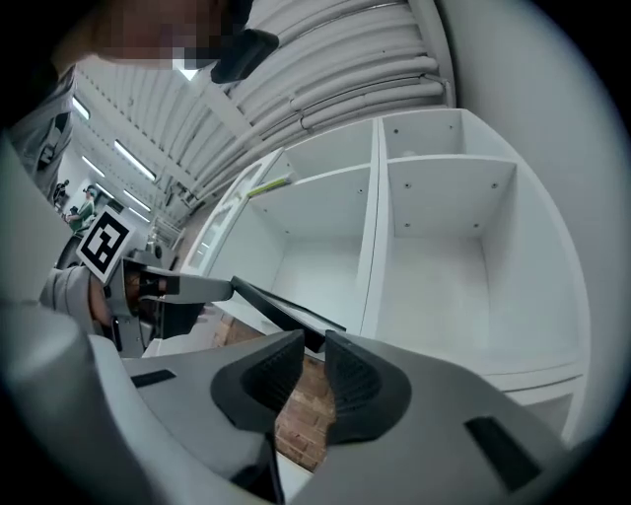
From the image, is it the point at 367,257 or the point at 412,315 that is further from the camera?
the point at 412,315

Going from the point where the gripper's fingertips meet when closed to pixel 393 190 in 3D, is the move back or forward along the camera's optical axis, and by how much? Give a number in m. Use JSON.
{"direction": "forward", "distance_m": 0.174}

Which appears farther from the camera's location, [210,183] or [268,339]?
[210,183]

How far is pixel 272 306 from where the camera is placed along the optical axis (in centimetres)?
13.3

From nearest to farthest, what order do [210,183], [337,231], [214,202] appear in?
[337,231] < [210,183] < [214,202]

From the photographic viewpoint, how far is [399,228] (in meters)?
0.374

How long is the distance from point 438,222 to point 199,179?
8.761 feet

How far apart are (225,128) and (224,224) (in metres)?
1.860

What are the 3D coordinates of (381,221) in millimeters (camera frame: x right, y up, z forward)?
(87, 44, 187)

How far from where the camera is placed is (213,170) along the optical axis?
60.89 inches

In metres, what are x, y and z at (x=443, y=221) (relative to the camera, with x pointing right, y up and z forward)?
(0.317, 0.083, 0.301)

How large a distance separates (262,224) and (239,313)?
34.1 centimetres

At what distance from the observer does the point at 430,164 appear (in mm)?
204

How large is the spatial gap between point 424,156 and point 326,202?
243mm

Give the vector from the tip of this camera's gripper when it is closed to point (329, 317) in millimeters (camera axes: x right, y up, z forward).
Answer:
(47, -125, 300)

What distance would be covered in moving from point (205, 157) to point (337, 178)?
8.439ft

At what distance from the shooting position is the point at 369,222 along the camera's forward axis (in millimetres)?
196

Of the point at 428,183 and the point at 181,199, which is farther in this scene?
the point at 181,199

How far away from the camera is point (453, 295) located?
280 millimetres

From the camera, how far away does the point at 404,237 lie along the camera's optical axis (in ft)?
1.310

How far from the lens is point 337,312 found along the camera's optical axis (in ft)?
1.324

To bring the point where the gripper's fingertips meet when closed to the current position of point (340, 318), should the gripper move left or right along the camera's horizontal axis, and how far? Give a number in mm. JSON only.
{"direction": "right", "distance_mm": 75}

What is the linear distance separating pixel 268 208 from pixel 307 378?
1.859ft

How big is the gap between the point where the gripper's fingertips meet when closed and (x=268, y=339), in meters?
0.030

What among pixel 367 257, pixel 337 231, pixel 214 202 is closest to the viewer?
pixel 367 257

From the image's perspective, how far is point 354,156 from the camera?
20.40 inches

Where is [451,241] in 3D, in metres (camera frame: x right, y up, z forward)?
(0.376, 0.038, 0.331)
